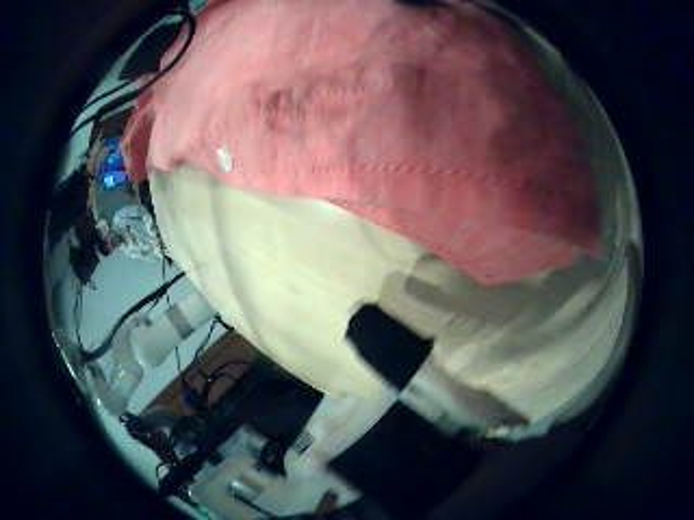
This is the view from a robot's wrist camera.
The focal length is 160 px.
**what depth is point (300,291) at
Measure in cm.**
11.1 centimeters

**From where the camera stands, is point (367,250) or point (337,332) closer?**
Point (367,250)

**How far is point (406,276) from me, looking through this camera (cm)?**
7.0 centimeters

